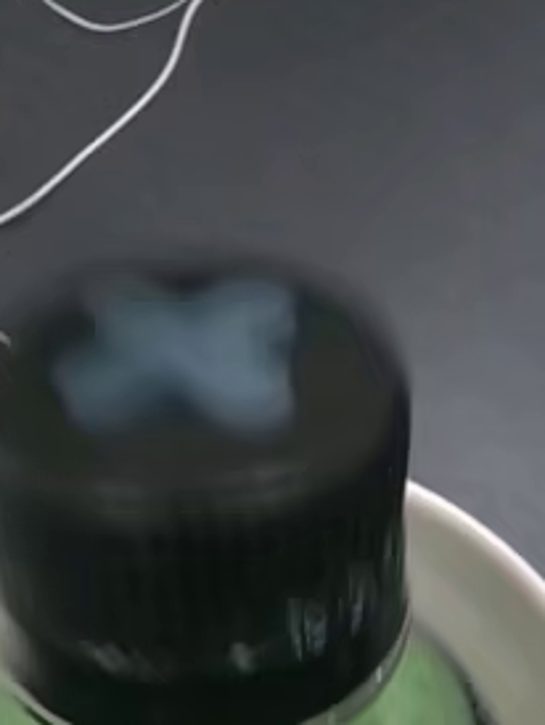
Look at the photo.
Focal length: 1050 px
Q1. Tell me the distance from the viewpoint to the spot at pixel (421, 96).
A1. About 1.47 metres.

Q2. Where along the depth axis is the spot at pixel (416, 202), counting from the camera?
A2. About 1.39 metres.

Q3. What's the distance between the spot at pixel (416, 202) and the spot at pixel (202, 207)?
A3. About 0.28 metres.

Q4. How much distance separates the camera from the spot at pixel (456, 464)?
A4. About 1.24 metres.

